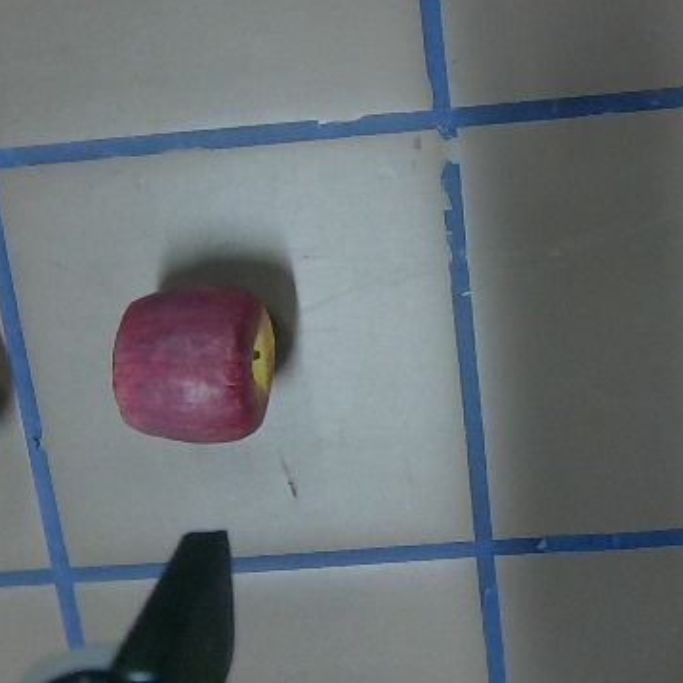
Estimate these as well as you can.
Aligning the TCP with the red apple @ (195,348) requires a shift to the left.
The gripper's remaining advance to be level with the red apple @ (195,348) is 24 cm.
